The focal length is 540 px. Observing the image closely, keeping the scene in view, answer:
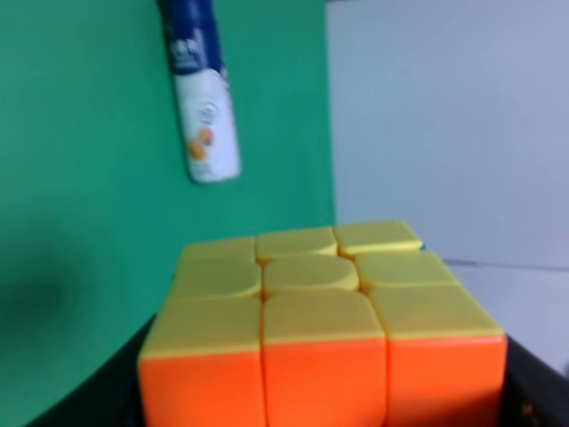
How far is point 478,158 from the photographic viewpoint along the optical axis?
26.57 inches

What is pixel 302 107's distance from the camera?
2.167ft

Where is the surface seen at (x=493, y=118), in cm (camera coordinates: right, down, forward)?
(25.1, -11.0, 65.2)

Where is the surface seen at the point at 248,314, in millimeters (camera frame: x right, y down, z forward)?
(-6, 17, 89)

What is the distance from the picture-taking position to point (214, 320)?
0.287 feet

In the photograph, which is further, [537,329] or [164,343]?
[537,329]

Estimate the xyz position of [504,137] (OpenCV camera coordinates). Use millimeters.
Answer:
(265, -88, 653)

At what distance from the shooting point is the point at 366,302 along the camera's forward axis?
90 millimetres

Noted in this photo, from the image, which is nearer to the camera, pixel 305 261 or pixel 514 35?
pixel 305 261

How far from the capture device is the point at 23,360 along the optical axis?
343mm

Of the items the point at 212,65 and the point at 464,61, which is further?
the point at 464,61

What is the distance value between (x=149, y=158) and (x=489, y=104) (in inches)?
16.54

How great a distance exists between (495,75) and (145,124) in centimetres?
42.0

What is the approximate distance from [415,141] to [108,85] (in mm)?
427

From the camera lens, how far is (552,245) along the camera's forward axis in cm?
67.0

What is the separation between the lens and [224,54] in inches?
20.23

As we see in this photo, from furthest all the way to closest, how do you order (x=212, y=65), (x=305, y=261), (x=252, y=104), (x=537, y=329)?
(x=537, y=329) > (x=252, y=104) > (x=212, y=65) > (x=305, y=261)

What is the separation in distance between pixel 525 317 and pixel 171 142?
0.514 metres

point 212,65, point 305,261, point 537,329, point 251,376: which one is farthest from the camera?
point 537,329

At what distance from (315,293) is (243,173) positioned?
46.3cm

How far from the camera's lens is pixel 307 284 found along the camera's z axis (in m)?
0.098

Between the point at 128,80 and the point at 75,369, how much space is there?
21.3cm

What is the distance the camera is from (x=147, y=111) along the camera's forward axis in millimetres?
431
